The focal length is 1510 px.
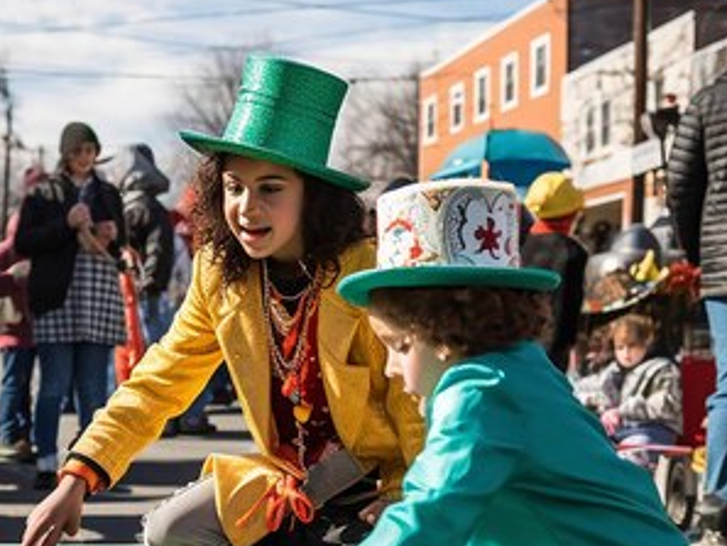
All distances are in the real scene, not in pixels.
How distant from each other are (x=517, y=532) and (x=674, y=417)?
440cm

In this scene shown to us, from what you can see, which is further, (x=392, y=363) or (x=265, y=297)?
(x=265, y=297)

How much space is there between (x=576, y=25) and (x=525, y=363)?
151ft

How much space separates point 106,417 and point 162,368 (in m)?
0.29

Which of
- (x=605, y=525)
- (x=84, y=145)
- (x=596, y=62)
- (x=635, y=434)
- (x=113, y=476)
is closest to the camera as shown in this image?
(x=605, y=525)

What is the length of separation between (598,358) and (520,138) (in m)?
6.66

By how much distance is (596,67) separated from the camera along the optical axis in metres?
43.5

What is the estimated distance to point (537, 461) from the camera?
259 cm

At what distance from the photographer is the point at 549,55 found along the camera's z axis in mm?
47536

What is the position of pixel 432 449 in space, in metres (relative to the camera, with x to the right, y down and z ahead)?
(0.11, 0.30, 2.54)

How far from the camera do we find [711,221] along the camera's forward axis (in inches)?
237

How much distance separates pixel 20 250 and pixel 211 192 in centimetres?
465

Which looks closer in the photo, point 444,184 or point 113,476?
point 444,184

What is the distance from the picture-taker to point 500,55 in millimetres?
51390

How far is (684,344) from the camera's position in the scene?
343 inches

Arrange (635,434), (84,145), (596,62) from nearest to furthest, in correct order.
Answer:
1. (635,434)
2. (84,145)
3. (596,62)

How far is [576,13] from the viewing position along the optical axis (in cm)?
4748

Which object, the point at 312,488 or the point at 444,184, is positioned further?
the point at 312,488

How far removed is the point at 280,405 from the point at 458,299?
1.43 meters

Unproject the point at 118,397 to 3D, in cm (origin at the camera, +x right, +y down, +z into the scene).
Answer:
(-63, 32, 385)

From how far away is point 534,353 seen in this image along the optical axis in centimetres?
274

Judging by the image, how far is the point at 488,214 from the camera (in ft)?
9.17

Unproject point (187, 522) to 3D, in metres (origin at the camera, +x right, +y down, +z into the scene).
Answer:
(-0.45, 0.65, 3.86)
